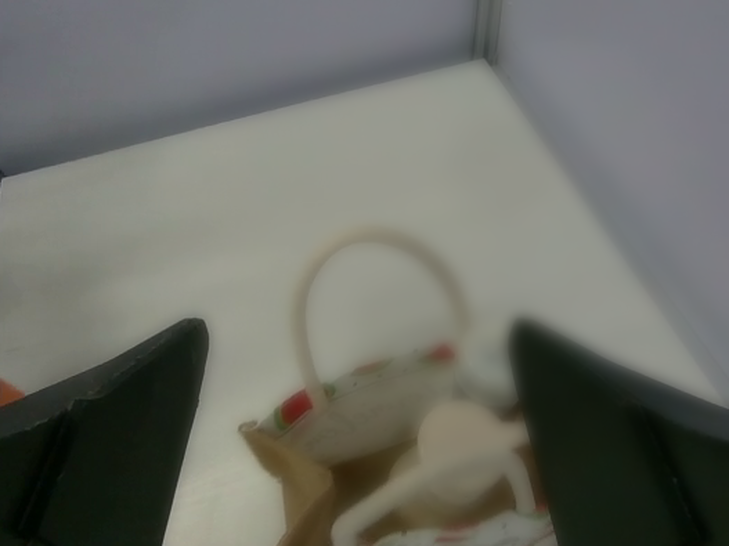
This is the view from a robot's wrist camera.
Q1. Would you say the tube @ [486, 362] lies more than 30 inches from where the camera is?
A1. no

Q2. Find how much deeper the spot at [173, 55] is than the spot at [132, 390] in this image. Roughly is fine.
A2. 23 inches.

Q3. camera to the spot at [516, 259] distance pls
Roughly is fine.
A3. 23 inches or so.

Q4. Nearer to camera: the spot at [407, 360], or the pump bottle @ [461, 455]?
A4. Going with the pump bottle @ [461, 455].

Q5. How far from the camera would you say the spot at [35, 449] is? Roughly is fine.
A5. About 3 inches from the camera.

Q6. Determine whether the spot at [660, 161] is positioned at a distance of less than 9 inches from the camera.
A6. no

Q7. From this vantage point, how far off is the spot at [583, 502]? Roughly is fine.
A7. Close to 4 inches.

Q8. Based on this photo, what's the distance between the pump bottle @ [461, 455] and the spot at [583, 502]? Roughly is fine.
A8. Somewhere around 7 inches.

